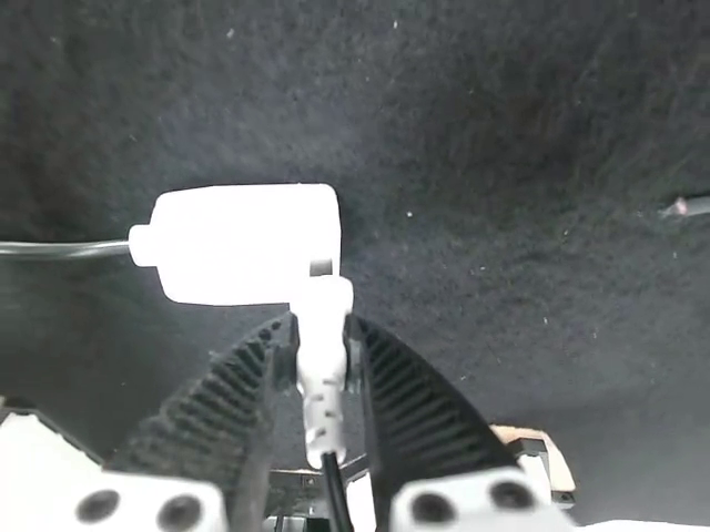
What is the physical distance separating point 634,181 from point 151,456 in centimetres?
13.5

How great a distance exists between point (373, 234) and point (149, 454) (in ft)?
0.28

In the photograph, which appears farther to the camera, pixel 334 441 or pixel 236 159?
pixel 236 159

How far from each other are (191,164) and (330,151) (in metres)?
0.04

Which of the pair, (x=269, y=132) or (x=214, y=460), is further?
(x=269, y=132)

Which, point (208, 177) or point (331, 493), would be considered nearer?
point (331, 493)

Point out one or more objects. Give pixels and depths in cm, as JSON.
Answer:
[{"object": "white two-prong plug", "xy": [321, 372], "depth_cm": 12.0}, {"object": "white outlet socket", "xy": [239, 243], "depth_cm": 13.1}]

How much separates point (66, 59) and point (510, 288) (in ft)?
0.45

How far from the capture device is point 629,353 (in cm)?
19.1

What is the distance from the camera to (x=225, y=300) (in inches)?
5.51

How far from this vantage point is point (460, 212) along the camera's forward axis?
14.4 cm

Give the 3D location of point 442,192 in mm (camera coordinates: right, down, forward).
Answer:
(26, -18, 139)

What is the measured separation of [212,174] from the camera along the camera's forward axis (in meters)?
0.13

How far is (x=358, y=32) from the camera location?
4.35 inches

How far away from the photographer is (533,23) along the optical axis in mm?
111

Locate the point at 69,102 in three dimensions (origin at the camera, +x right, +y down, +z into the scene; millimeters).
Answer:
(-65, -37, 118)

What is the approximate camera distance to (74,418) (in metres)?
0.21

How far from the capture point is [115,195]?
0.14 m
